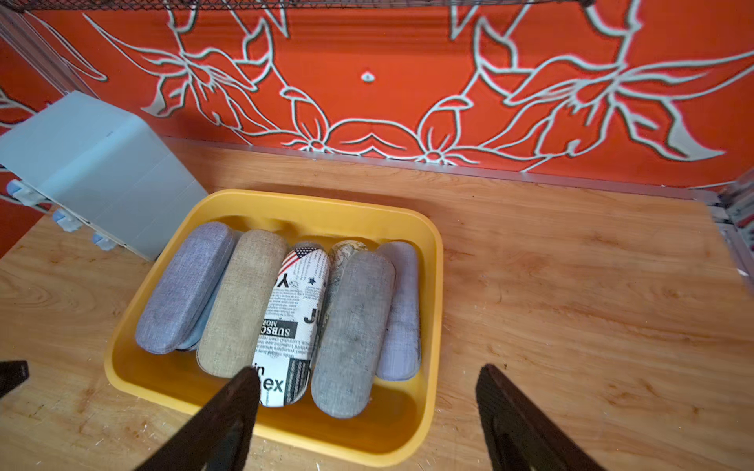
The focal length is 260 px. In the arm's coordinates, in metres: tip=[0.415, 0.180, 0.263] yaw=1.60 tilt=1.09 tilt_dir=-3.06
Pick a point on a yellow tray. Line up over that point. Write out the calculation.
Yellow tray: pixel (401, 406)
Spot straight below the gripper: (395, 416)
Offset right in the image ≈ 0.008 m
Offset up in the image ≈ 0.009 m
Image right, in the arm's axes = (cos(yaw), sin(yaw)) = (cos(1.60), sin(1.60)) = (-0.029, 1.000)
Image up, in the arm's axes = (-sin(yaw), cos(yaw)) = (-1.000, -0.029)
Move = offset right × image right + offset up × image up = 0.008 × (-0.029, 1.000) + 0.009 × (-1.000, -0.029) = (-0.009, 0.008) m
New position = tip + move = (0.415, 0.180) + (-0.009, 0.008) = (0.406, 0.188) m
Distance to move = √((-0.009)² + 0.008²) = 0.012 m
Lined up to begin with (within 0.02 m)? 0.012 < 0.02, so yes
